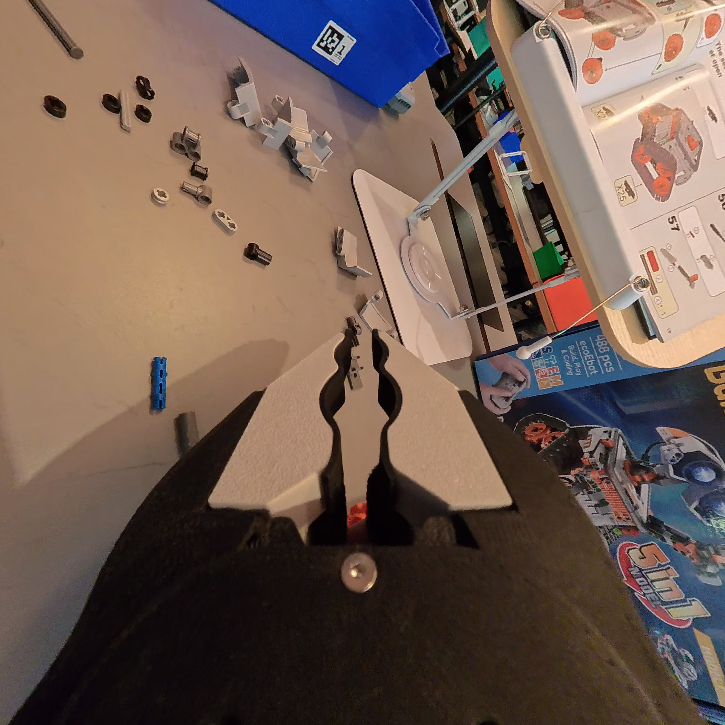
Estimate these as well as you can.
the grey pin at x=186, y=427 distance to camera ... 14.1 cm
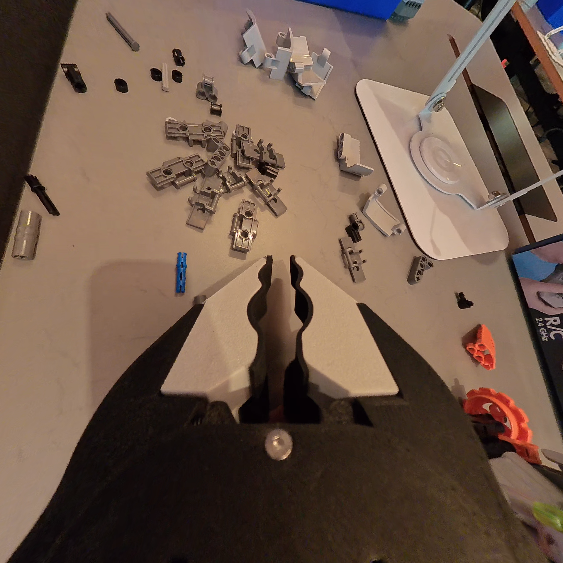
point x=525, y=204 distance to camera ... 34.1 cm
